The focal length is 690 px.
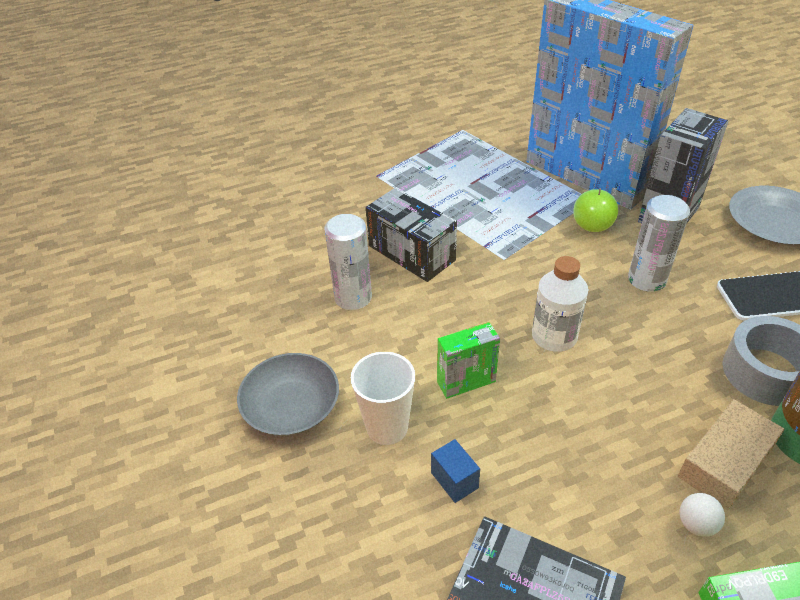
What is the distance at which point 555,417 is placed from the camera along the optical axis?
2.721 feet

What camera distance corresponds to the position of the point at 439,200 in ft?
3.727

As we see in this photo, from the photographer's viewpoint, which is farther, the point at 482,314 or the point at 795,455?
the point at 482,314

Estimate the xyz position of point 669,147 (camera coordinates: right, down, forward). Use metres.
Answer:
(0.377, -0.213, 0.972)

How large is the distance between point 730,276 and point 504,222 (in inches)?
13.18

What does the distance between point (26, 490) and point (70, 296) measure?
12.49 inches

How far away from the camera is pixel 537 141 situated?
1161mm

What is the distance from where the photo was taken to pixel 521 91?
1.377 metres

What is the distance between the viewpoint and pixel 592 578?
2.232ft

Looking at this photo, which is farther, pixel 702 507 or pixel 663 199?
pixel 663 199

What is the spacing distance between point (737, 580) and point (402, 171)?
2.607 feet

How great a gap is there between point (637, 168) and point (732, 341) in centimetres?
32.4

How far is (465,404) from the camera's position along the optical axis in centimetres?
84.7

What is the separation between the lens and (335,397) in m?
0.825

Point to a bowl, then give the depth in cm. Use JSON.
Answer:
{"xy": [288, 394], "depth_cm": 86.2}

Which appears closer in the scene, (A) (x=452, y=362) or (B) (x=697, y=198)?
(A) (x=452, y=362)

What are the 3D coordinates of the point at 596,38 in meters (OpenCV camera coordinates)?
(0.278, -0.369, 0.981)

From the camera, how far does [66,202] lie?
1.168m
